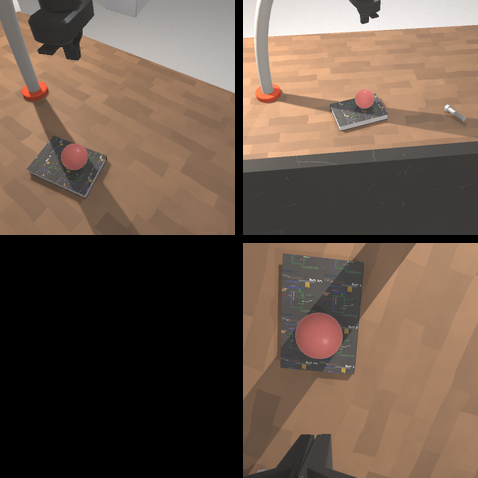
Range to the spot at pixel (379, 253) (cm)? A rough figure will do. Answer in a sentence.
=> The depth is 37 centimetres.
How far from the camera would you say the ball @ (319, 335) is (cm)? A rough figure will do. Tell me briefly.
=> Depth: 32 centimetres.
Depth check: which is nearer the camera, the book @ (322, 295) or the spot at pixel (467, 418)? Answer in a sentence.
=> The book @ (322, 295) is closer.
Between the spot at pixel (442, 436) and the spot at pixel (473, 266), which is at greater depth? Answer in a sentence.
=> The spot at pixel (442, 436) is the more distant one.
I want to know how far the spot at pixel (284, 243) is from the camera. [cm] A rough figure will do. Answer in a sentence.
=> The depth is 38 centimetres.
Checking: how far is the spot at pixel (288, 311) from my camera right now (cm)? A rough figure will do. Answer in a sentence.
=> It's about 38 centimetres away.
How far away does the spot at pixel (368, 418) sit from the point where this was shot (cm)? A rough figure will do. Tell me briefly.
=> Approximately 43 centimetres.
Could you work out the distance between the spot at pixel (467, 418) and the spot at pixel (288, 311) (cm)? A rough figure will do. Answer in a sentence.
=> That's roughly 35 centimetres.
